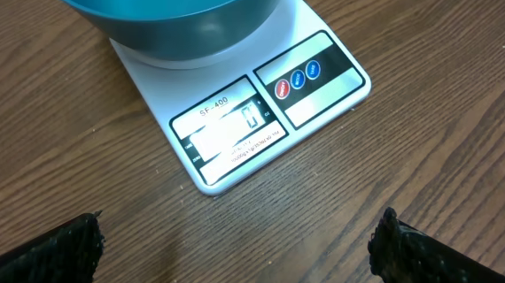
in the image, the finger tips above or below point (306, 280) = above
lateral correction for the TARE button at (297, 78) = right
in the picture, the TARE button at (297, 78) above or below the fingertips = above
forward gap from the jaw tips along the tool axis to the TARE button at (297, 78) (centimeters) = 14.1
